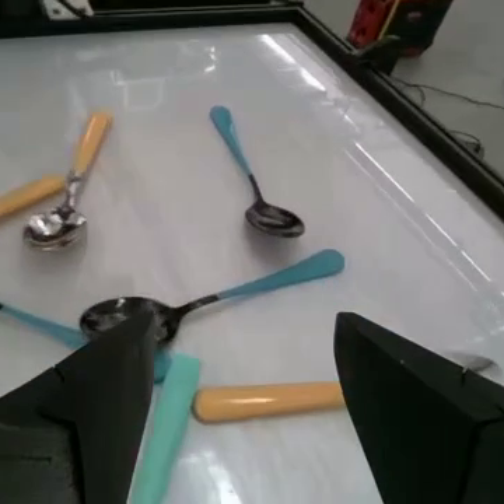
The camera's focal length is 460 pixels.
- Still short of the orange handle located at (x=269, y=401) after the jaws advance 7.9 cm straight ahead?
a) No
b) Yes
- b
- lateral/vertical alignment correction for the orange handle located at (x=269, y=401)
a) 2.8 cm to the right and 12.0 cm up
b) 2.8 cm to the right and 12.0 cm down
c) 2.8 cm to the left and 12.0 cm down
d) 2.8 cm to the left and 12.0 cm up
- b
- How far is the black-bowled blue spoon located at (x=213, y=297) from my fingertips?
a) 212.7 cm
b) 44.2 cm
c) 96.9 cm
d) 20.1 cm
- d
